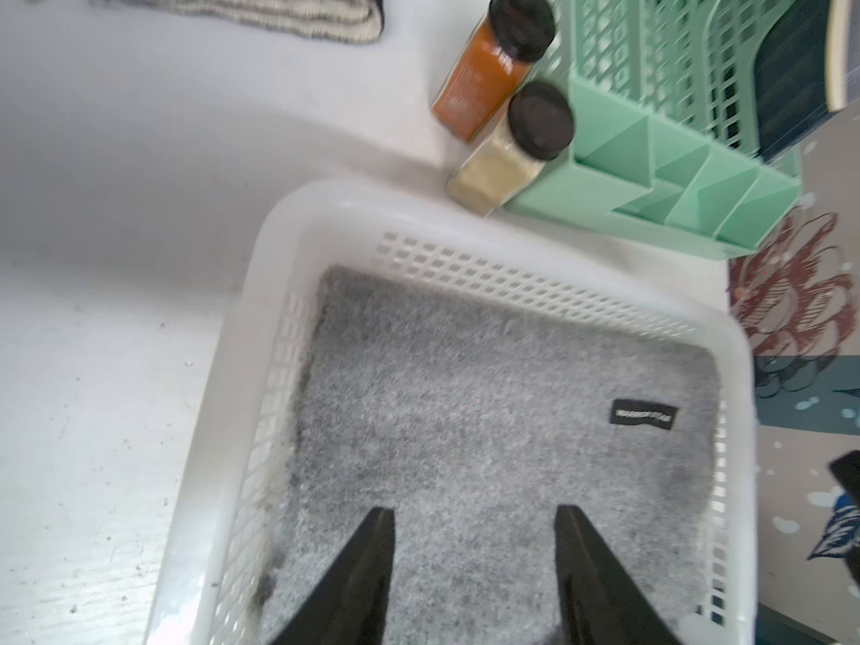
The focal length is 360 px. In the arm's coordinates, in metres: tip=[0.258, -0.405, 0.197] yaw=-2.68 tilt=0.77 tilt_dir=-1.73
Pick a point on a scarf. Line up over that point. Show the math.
Scarf: at (486, 401)
Where the gripper would land: (371, 440)
Error right in the image ≈ 0.069 m
Error up in the image ≈ 0.017 m
Image right, in the arm's axes = (cos(yaw), sin(yaw)) = (cos(-2.68), sin(-2.68)) = (-0.895, -0.445)
Image up, in the arm's axes = (-sin(yaw), cos(yaw)) = (0.445, -0.895)
Move = error right × image right + error up × image up = 0.069 × (-0.895, -0.445) + 0.017 × (0.445, -0.895) = (-0.054, -0.046) m
Goal = tip + move = (0.258, -0.405) + (-0.054, -0.046) = (0.204, -0.451) m
Distance to move = √((-0.054)² + (-0.046)²) = 0.071 m
Already lined up (within 0.02 m)? 0.071 ≥ 0.02, so no
